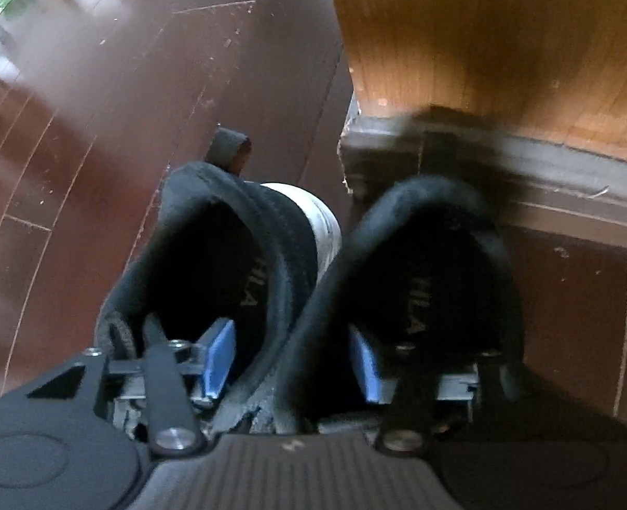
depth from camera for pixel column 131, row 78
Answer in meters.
0.399
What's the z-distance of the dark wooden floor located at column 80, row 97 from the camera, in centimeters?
41.5
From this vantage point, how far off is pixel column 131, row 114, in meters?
0.375
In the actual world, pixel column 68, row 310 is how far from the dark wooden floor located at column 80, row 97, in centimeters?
29.4
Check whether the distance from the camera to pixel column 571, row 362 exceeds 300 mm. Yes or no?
No
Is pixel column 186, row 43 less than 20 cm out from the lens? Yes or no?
No
